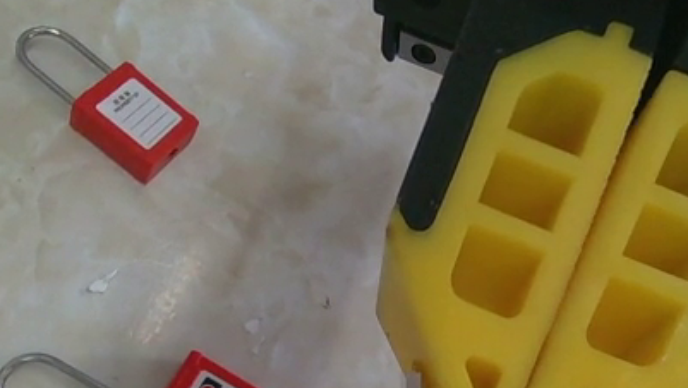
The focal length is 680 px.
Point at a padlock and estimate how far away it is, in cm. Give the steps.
Location: (122, 114)
Endpoints: (24, 32), (174, 155)
Size in pixels = sqrt((174 - 24)**2 + (155 - 32)**2) = 194 px
Actual size ~ 9.5 cm
Depth = focal length * actual size / size in pixels = 680 * 9.5 / 194 = 33.3 cm
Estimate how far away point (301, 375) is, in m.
0.339
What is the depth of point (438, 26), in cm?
13.2
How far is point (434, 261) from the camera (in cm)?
9.2
